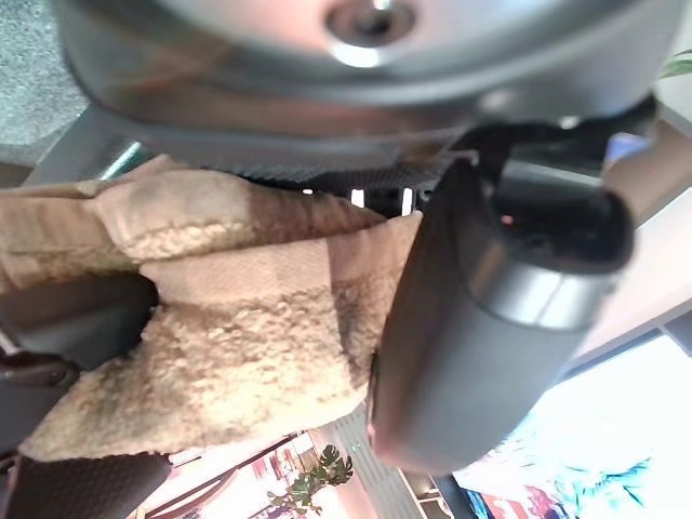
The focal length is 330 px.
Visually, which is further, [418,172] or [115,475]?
[115,475]

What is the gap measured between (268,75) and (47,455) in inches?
5.25

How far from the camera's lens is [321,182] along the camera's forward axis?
3.36 inches

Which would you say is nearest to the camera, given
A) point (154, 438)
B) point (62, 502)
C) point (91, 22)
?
point (91, 22)

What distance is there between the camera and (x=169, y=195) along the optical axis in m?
0.087

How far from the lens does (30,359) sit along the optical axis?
91 mm

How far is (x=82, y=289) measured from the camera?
10.1 cm

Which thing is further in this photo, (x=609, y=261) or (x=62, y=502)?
(x=62, y=502)

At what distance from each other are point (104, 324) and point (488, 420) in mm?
113

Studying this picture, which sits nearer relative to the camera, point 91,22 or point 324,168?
point 91,22

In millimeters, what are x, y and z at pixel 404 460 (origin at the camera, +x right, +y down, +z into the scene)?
(12, 53, 93)

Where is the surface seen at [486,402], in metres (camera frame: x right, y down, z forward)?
(0.027, 0.029, 0.073)

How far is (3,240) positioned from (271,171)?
0.088 metres

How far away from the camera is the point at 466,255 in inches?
2.34

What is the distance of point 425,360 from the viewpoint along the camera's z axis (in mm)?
73

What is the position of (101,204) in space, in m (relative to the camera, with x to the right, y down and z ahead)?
(-0.076, -0.019, 0.095)

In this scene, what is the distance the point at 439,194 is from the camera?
0.067 meters

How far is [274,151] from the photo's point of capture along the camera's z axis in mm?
58

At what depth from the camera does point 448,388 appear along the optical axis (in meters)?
0.072

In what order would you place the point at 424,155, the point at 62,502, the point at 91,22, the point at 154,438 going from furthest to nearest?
the point at 62,502, the point at 154,438, the point at 424,155, the point at 91,22

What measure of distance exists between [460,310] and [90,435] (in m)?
0.115

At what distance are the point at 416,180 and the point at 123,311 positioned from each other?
3.80 inches

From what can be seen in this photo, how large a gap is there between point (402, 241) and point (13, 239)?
0.378ft
